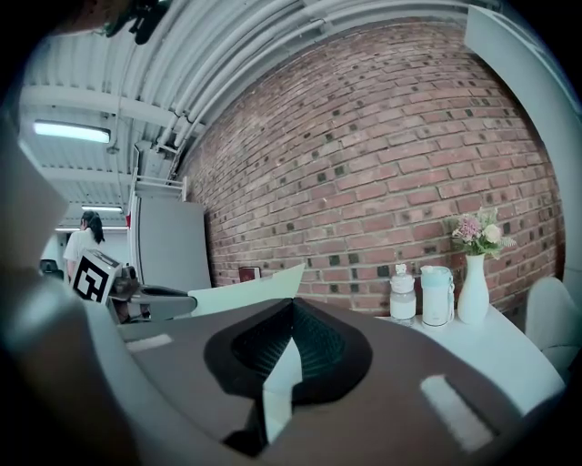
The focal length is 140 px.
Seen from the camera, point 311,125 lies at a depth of 22 inches.
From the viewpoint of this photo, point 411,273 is 15 inches away.
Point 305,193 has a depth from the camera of 23 inches.
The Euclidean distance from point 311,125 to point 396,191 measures 19 inches.
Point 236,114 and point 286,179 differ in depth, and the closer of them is point 286,179.
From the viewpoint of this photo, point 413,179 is 14 inches away.
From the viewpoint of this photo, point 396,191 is 16 inches away.
